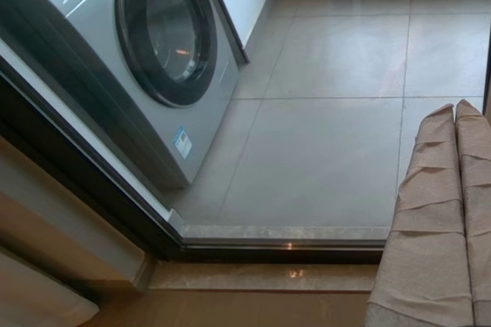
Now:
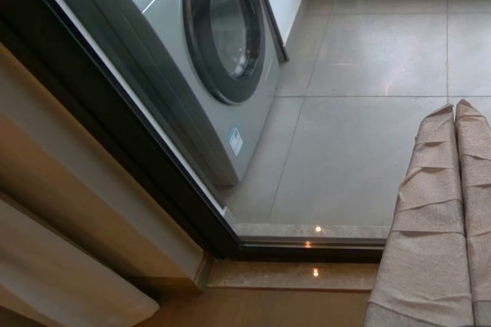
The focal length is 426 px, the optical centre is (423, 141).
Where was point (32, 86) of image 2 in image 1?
out of view
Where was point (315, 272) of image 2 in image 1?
[258, 273]
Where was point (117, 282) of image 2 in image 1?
[49, 285]
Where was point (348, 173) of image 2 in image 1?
[299, 175]
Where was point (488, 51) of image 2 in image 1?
[447, 52]
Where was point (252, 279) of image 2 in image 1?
[196, 281]
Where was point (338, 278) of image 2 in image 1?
[281, 279]
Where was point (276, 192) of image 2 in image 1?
[226, 194]
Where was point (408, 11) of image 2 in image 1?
[371, 12]
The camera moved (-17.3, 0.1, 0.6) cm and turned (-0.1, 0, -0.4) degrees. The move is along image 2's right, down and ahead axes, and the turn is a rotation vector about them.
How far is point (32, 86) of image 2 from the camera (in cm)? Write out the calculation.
Same point in image 1: out of view, so can't triangulate
Depth by eye ~ 71.7 cm
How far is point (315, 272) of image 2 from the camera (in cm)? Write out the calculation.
Same point in image 1: (258, 273)
Lens distortion: small
Without the rotation = (258, 273) rotated by (0.1, 0, 0.4) degrees = (257, 271)
Parallax in x = 257 - 315 = -58 px
Pixels from centre = 257 - 423 = -166 px
Depth = (focal length * move right - pixels from centre * move ahead) / parallax = (426 * (-17.3) - (-166) * 0.6) / (-58) = (-7369.8 - (-99.6)) / (-58) = -7270.2 / (-58) = 125.3 cm
